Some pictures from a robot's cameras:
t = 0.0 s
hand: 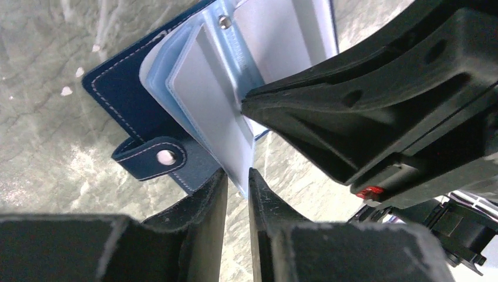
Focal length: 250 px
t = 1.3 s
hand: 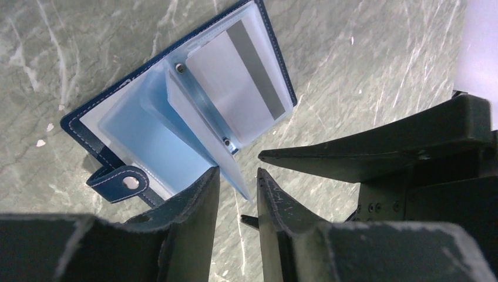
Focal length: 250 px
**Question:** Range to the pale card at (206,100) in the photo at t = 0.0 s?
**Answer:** 13.1 centimetres.

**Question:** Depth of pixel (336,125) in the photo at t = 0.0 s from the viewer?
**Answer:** 13.1 centimetres.

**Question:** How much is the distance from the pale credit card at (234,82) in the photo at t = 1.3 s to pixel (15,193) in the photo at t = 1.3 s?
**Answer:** 15.2 centimetres.

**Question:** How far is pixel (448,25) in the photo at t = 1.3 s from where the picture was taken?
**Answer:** 37.1 centimetres.

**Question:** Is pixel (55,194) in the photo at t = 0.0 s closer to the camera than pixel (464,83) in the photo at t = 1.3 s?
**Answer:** Yep.

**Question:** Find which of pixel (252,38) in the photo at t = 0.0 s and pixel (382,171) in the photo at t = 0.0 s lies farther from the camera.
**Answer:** Pixel (252,38) in the photo at t = 0.0 s.

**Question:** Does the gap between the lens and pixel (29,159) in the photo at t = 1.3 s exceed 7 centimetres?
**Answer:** Yep.

